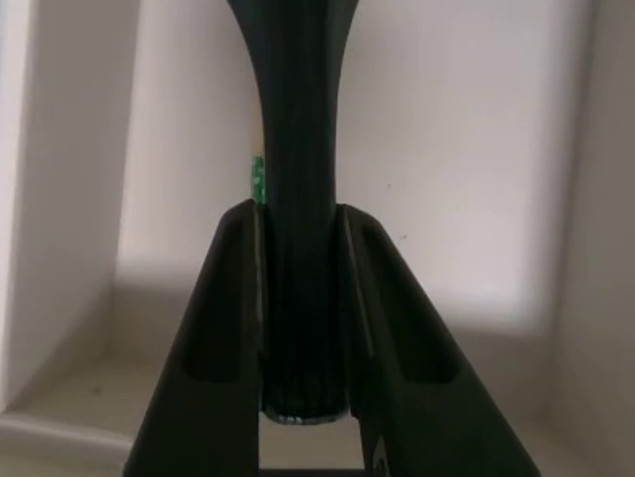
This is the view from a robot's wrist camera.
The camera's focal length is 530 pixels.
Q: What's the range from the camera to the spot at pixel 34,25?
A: ~9.9 inches
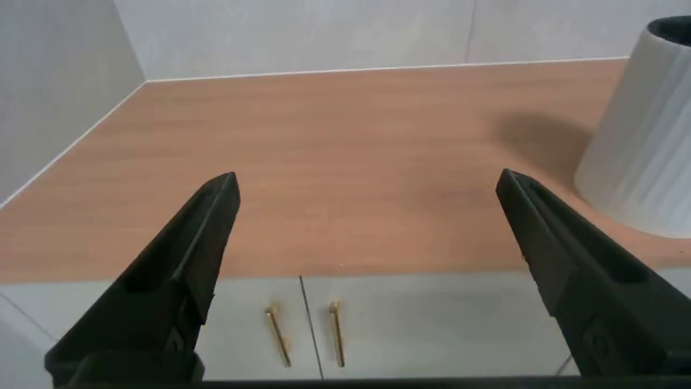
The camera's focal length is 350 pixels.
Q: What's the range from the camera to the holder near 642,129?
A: ~14.1 inches
